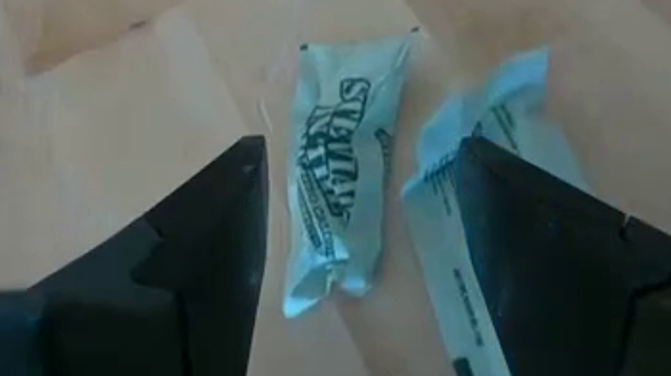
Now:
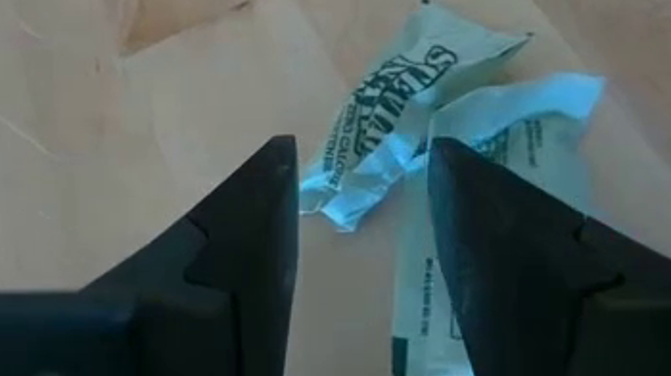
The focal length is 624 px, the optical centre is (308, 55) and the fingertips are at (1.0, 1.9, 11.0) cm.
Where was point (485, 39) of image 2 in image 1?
[375, 54]
